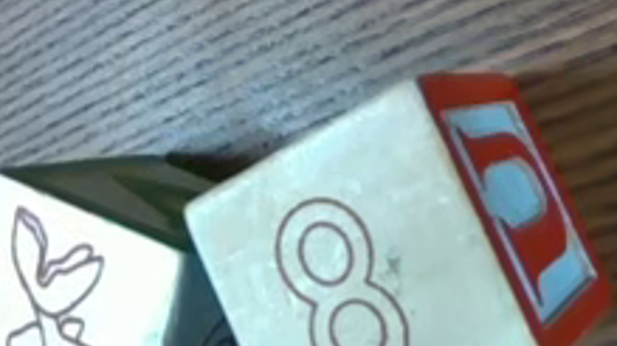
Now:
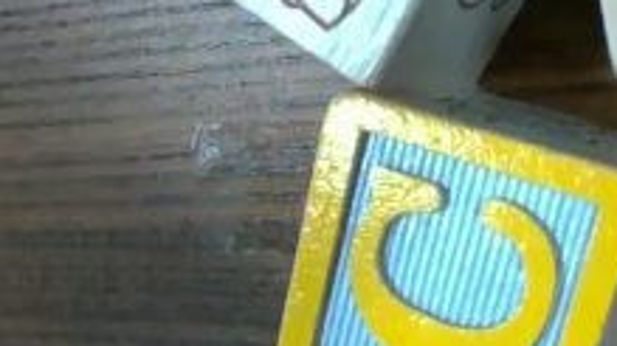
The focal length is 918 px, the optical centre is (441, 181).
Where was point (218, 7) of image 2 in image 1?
out of view
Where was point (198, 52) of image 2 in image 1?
out of view
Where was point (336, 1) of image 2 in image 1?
out of view
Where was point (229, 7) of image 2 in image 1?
out of view
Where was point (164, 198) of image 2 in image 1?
out of view
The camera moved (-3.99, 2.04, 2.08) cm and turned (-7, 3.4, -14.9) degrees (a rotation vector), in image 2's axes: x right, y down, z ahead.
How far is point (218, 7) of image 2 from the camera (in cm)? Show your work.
Match in image 1: out of view, so can't triangulate
Depth by eye ≈ 12.1 cm
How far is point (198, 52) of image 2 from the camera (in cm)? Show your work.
Match in image 1: out of view, so can't triangulate
Depth by eye ≈ 12.3 cm
